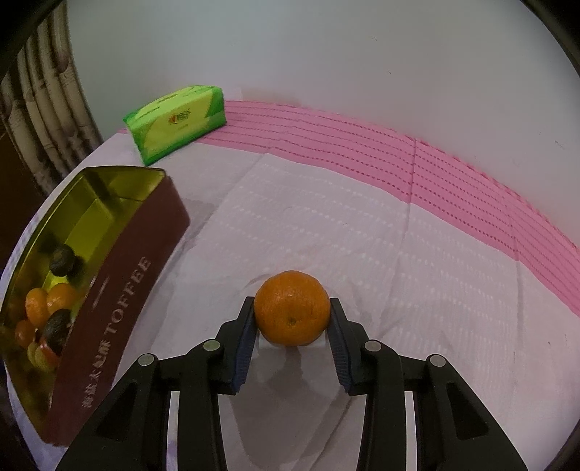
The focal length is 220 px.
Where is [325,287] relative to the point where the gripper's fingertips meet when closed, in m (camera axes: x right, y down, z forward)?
(0.021, -0.010, 0.012)

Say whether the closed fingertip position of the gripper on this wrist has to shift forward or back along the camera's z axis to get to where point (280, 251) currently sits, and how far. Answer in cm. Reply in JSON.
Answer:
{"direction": "forward", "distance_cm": 2.7}

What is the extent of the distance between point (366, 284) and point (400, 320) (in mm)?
33

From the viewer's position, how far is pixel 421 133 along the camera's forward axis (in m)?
0.24

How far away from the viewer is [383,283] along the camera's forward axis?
0.14 m

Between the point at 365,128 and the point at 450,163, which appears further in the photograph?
the point at 365,128

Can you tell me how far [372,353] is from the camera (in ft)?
0.23

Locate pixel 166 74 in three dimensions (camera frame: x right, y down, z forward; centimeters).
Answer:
(-28.1, -38.6, 33.5)

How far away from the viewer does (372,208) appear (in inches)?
7.05

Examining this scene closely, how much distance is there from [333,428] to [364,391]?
0.185 ft

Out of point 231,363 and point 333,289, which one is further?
point 333,289

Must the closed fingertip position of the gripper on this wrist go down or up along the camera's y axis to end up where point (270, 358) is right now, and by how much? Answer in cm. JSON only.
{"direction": "down", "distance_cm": 2.8}

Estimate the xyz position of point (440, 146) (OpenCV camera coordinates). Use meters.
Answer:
(0.211, -0.139, 0.241)

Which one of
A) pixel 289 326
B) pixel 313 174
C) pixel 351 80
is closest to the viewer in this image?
pixel 289 326

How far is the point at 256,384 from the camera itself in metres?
0.11

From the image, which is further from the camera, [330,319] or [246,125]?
[246,125]

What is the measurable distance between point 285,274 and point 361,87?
282mm

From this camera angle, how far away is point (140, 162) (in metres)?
0.24

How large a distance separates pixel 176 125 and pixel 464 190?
1.173 feet

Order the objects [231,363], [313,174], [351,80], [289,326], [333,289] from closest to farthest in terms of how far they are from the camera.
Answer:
1. [231,363]
2. [289,326]
3. [333,289]
4. [313,174]
5. [351,80]

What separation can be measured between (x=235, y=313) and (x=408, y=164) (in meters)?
0.23

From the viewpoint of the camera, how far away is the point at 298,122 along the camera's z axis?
10.69 inches

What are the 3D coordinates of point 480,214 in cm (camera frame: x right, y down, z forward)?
(20.6, -3.3, 17.6)

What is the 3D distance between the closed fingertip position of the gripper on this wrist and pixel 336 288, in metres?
0.03

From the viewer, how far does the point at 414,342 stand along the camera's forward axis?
116 mm

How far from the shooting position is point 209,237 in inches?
6.45

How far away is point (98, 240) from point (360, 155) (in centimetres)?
29.2
